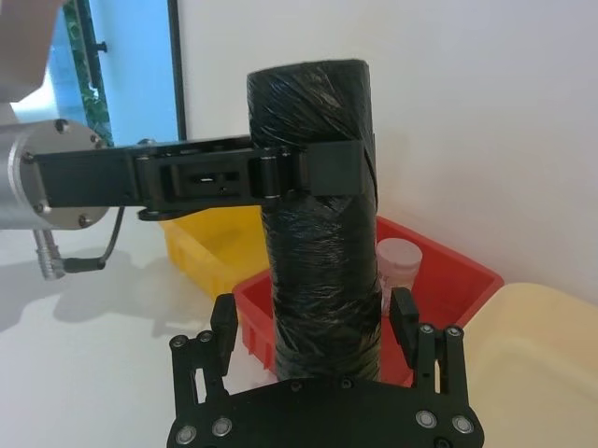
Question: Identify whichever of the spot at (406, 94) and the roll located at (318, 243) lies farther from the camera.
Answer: The spot at (406, 94), I'd say.

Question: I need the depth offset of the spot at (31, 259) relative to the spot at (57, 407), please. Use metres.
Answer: The spot at (31, 259) sits 0.14 meters further back.

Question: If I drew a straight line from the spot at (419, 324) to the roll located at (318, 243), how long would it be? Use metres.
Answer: About 0.06 meters.

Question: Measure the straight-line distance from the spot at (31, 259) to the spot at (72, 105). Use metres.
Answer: Roughly 1.96 meters.

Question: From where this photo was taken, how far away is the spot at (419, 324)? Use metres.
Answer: Around 0.15 meters.

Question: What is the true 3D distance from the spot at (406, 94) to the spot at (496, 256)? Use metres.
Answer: Around 0.23 meters.

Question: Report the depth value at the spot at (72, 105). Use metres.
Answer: The camera is 2.02 meters from the spot at (72, 105).

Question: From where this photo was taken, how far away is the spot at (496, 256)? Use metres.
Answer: Approximately 0.45 meters.

